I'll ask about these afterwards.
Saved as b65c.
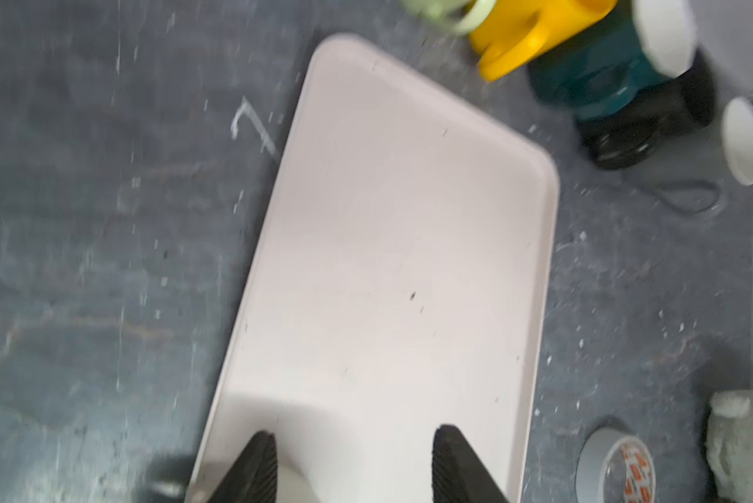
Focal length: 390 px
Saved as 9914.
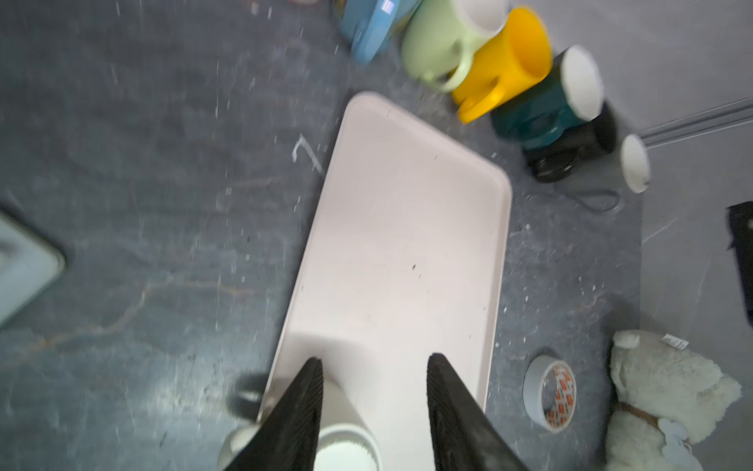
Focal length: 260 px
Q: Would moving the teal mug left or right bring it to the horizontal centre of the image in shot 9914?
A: Left
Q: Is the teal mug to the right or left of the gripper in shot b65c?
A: Right
